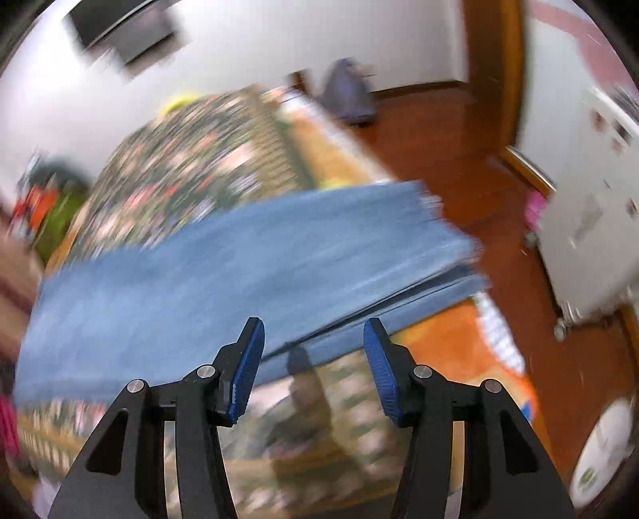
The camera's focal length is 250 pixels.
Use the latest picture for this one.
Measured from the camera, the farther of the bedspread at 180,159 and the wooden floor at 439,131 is the wooden floor.
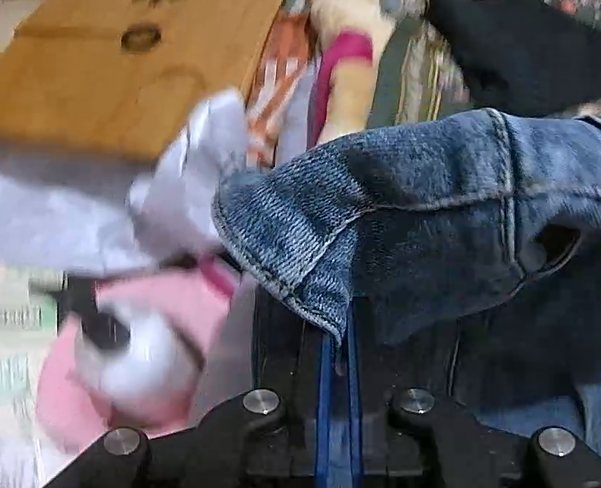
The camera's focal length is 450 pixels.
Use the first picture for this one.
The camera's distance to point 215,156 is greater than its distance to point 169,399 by 28.1 cm.
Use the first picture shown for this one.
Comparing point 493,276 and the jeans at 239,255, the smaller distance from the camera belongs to the jeans at 239,255.
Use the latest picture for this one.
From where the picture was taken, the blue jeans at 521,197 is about 9.5 cm away.
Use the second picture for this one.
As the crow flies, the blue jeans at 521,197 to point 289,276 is 5.7 cm.
